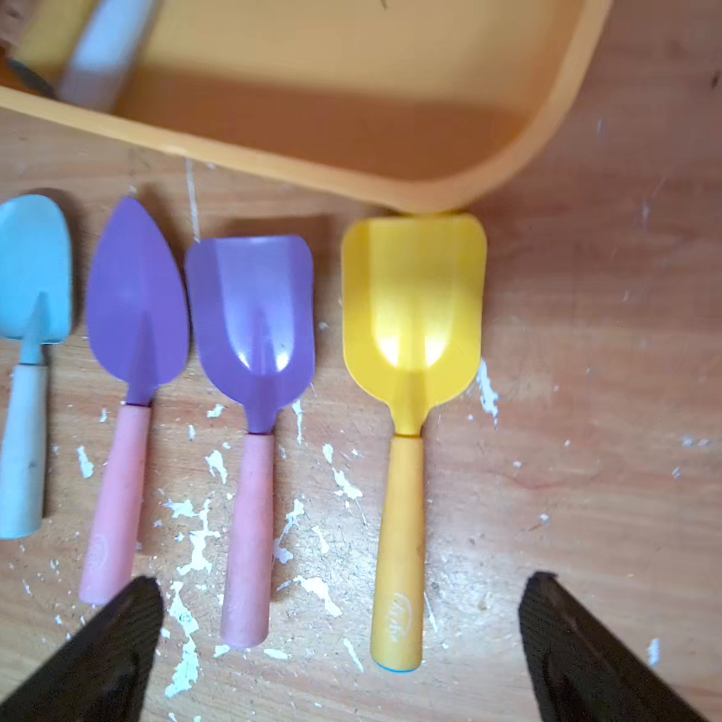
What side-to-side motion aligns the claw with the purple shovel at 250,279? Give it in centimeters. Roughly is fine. Something like 5cm left.
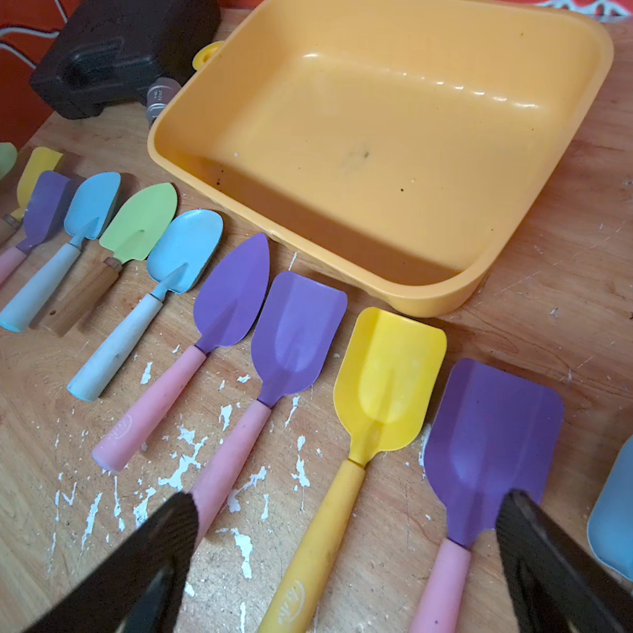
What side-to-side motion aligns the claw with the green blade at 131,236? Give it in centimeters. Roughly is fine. Something like 25cm left.
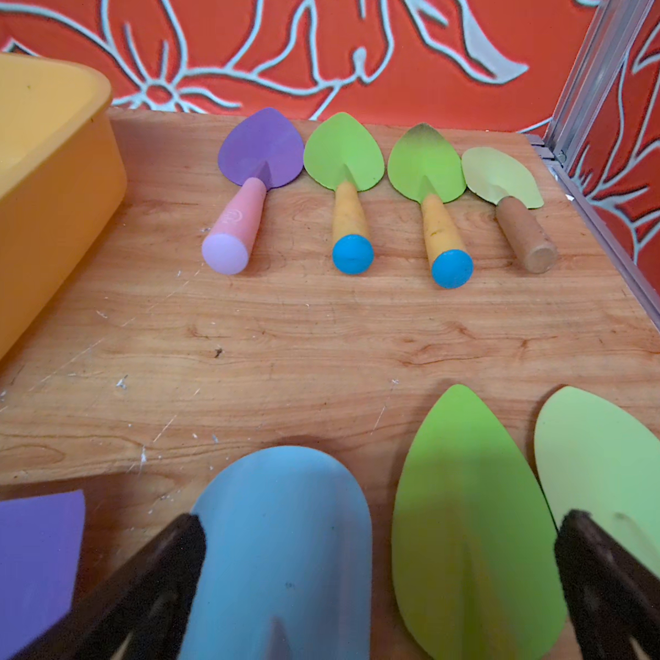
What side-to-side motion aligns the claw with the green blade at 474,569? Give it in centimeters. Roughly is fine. Something like 4cm right.
